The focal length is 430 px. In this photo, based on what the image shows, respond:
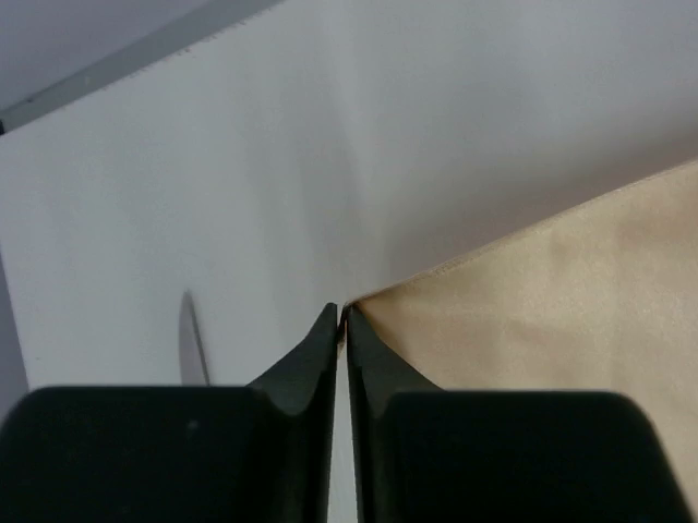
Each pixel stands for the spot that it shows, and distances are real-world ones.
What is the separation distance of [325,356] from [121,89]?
0.228 m

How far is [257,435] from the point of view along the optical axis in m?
0.043

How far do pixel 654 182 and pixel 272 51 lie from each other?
17.1 cm

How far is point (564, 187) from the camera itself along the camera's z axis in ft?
0.529

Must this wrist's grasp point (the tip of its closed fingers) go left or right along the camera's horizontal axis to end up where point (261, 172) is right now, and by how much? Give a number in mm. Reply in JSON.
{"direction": "left", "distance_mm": 40}

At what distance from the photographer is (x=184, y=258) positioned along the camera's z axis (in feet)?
0.762

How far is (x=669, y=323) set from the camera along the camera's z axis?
146 millimetres

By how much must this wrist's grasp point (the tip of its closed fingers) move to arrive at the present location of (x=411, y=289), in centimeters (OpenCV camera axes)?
(2.9, -0.8, 3.0)

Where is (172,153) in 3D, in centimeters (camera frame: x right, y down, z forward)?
(-9.6, -6.0, 23.1)

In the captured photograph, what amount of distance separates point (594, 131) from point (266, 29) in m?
0.154

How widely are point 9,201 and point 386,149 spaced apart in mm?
268

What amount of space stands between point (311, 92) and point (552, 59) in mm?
102

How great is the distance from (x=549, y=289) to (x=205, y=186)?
17.1 centimetres

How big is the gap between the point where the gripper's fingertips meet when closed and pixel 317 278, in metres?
0.056

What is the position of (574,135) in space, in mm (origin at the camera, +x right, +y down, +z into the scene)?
(84, -48, 159)

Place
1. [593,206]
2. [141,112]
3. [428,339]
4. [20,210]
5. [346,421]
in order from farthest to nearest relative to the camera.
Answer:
[20,210] → [141,112] → [346,421] → [428,339] → [593,206]

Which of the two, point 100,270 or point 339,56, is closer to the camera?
point 339,56

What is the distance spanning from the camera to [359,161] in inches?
7.53

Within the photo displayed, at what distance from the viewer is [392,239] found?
0.188m

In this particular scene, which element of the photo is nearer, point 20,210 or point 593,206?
point 593,206

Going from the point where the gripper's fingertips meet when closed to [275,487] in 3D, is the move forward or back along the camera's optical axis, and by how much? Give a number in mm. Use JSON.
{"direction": "back", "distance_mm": 97}

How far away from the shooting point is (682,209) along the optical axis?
14.2 cm

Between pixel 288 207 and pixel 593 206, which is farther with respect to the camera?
pixel 288 207

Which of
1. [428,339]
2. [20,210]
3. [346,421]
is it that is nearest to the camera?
[428,339]

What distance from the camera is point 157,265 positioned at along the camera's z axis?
24.0 cm

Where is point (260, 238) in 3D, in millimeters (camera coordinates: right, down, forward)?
(-45, -13, 213)

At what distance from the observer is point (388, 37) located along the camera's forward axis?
7.20 inches
